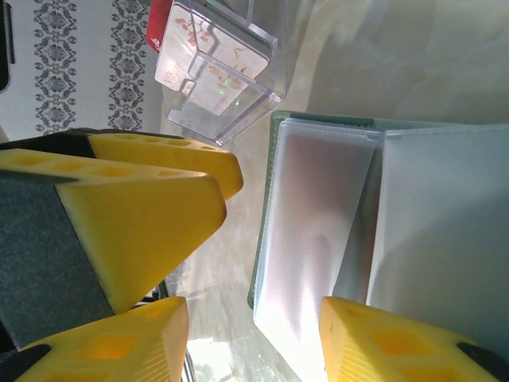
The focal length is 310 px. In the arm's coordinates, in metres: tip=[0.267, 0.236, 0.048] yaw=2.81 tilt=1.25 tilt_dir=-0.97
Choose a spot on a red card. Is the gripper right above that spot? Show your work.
Red card: pixel (160, 19)
Going straight down, the gripper lands at: (256, 312)
Gap right in the image ≈ -0.101 m
Gap up in the image ≈ 0.164 m
Image right, in the arm's axes = (cos(yaw), sin(yaw)) = (cos(2.81), sin(2.81)) = (-0.946, 0.326)
Image up, in the arm's axes = (-sin(yaw), cos(yaw)) = (-0.326, -0.946)
Move = gap right × image right + gap up × image up = -0.101 × (-0.946, 0.326) + 0.164 × (-0.326, -0.946) = (0.042, -0.188) m
Target = tip + move = (0.267, 0.236) + (0.042, -0.188) = (0.309, 0.048) m
Distance to move = √(0.042² + (-0.188)²) = 0.193 m
Lined up (within 0.02 m)? 0.193 ≥ 0.02, so no
